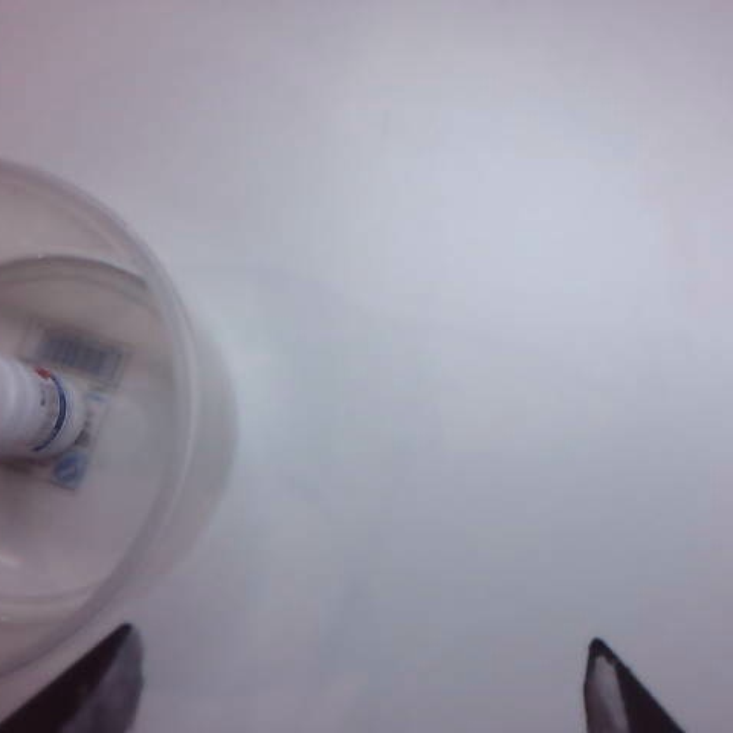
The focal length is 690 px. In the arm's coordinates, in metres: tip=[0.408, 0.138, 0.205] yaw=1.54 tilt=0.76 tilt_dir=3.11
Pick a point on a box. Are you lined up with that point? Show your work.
Box: pixel (197, 396)
Where the gripper would land if lowered straight down: (406, 558)
Error right in the image ~ -0.083 m
Error up in the image ~ 0.059 m
Image right, in the arm's axes = (cos(yaw), sin(yaw)) = (cos(1.54), sin(1.54)) = (0.031, 1.000)
Image up, in the arm's axes = (-sin(yaw), cos(yaw)) = (-1.000, 0.031)
Move = error right * image right + error up * image up = -0.083 * (0.031, 1.000) + 0.059 * (-1.000, 0.031) = (-0.062, -0.081) m
New position = tip + move = (0.408, 0.138) + (-0.062, -0.081) = (0.346, 0.057) m
Length of the move = sqrt((-0.062)**2 + (-0.081)**2) = 0.102 m
Lined up (within 0.02 m)? 0.102 >= 0.02, so no
